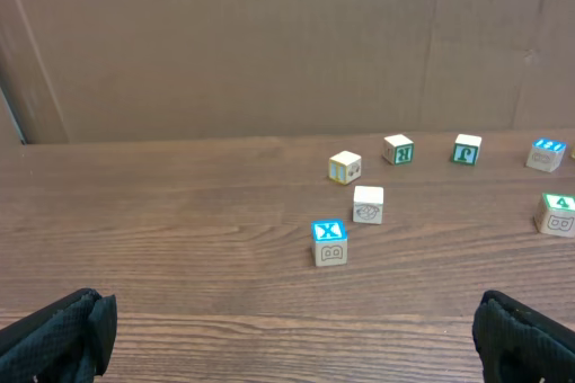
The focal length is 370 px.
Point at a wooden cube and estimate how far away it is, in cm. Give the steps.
Pixel: (558, 214)
Endpoints: (556, 234), (562, 195)
Size in the image = √((562 - 556)² + (234 - 195)²) = 39 px
Real size ≈ 3.9 cm
Depth = focal length × real size / size in the image = 370 × 3.9 / 39 = 37.0 cm
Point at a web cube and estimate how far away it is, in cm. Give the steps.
Pixel: (548, 150)
Endpoints: (541, 170), (551, 140)
Size in the image = √((551 - 541)² + (170 - 140)²) = 32 px
Real size ≈ 4.0 cm
Depth = focal length × real size / size in the image = 370 × 4.0 / 32 = 46.2 cm
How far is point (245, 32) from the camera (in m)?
0.57
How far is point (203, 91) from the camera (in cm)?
63.5
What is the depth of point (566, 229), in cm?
35.6
